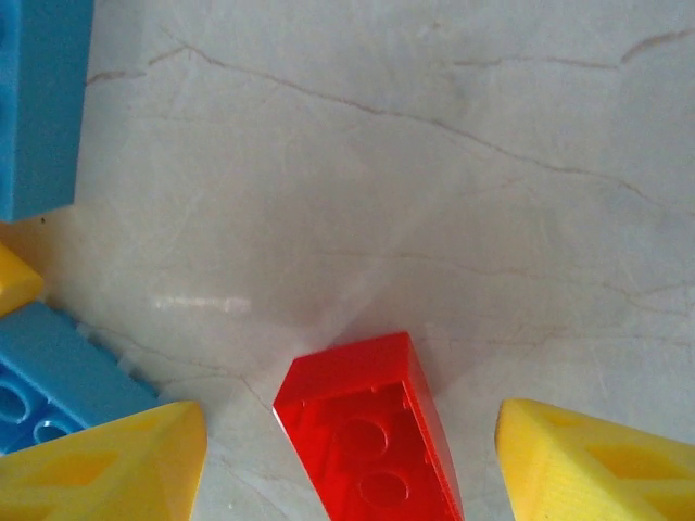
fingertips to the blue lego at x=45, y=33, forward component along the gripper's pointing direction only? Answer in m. About 0.028 m, forward only.
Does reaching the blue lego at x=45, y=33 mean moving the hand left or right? Left, that's it.
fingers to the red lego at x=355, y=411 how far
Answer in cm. Something like 0.5 cm.
